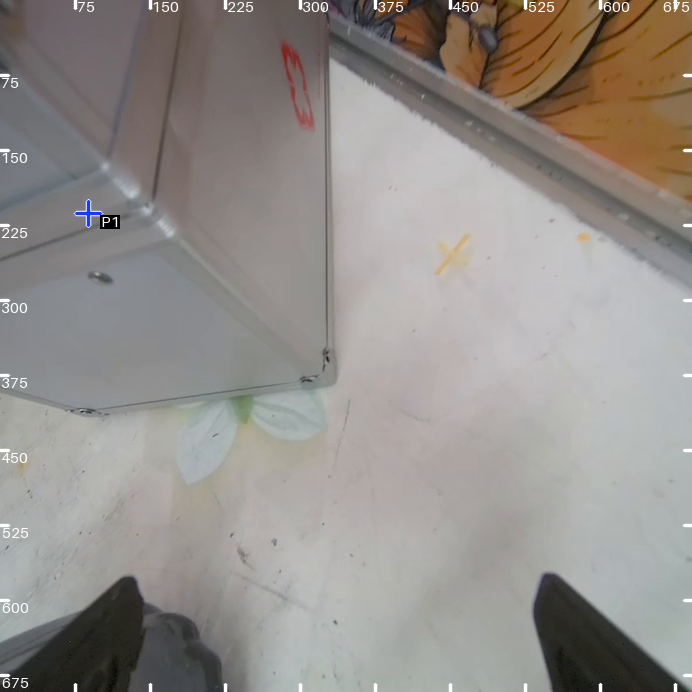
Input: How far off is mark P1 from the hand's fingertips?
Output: 9.7 cm.
